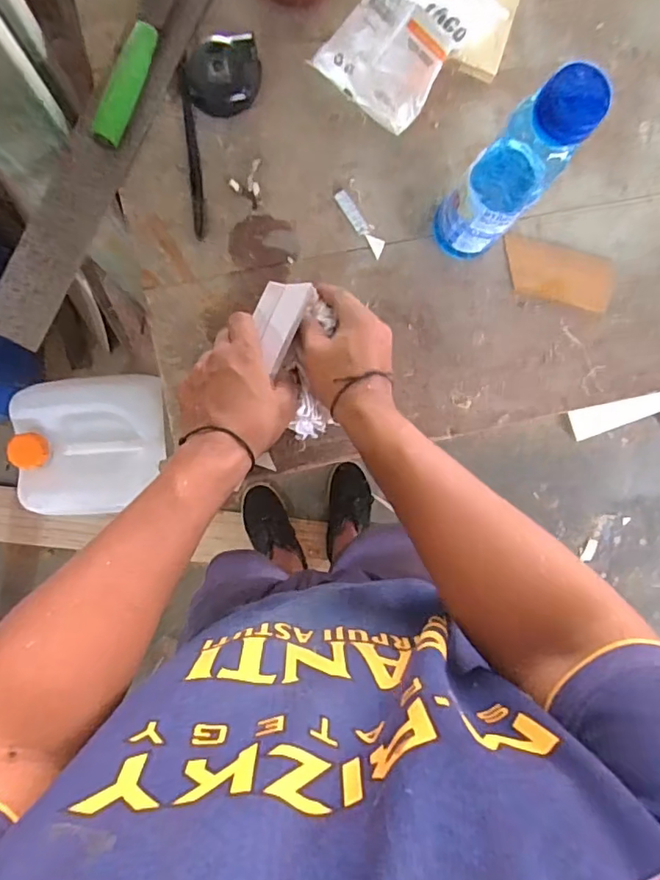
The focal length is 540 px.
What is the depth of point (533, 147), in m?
0.405
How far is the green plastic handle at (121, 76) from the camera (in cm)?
48.6
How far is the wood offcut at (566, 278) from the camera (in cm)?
54.3
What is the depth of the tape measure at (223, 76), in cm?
48.7
